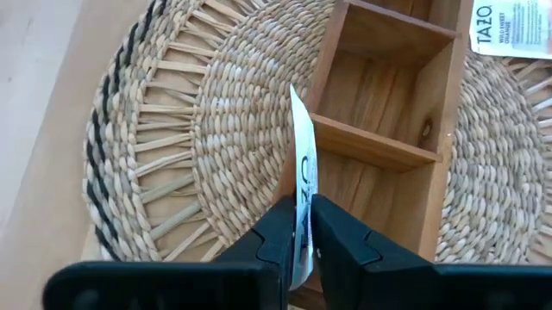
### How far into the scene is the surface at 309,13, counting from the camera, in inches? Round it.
Roughly 9 in

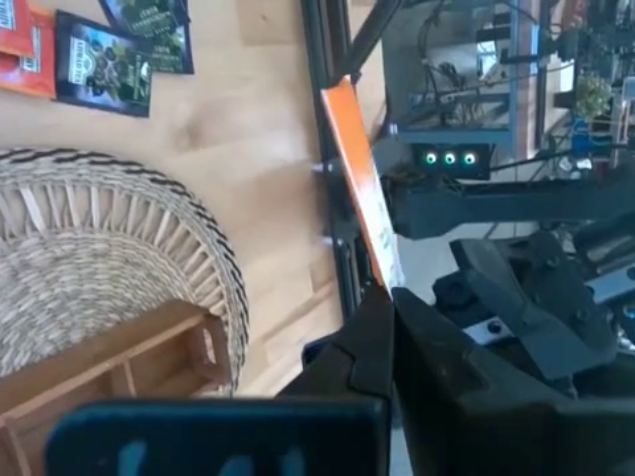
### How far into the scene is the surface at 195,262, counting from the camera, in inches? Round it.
Roughly 17 in

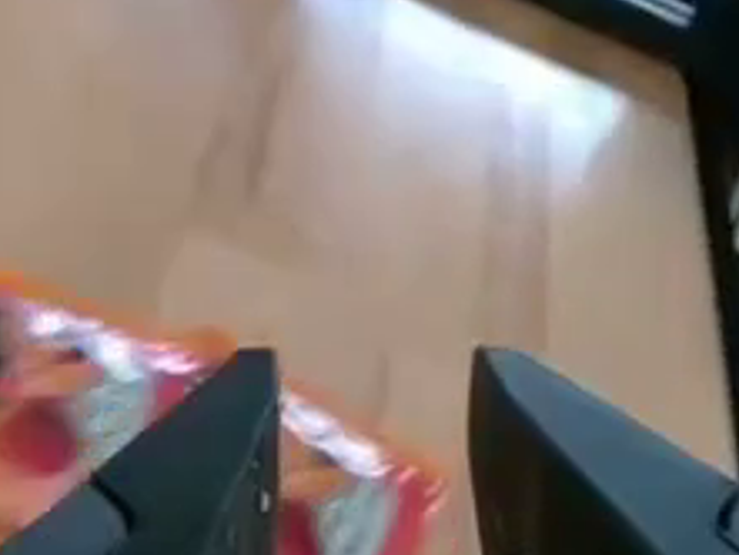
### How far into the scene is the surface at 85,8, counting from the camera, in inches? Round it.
Roughly 14 in

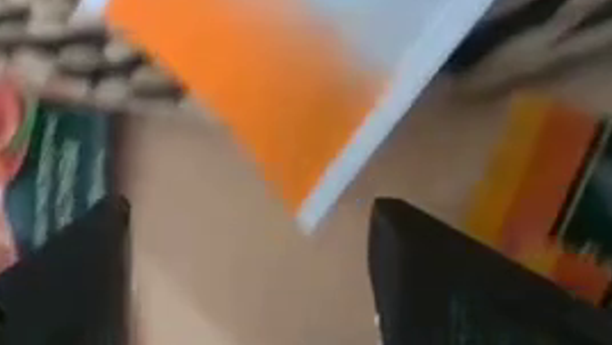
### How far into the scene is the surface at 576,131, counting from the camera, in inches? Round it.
Roughly 4 in

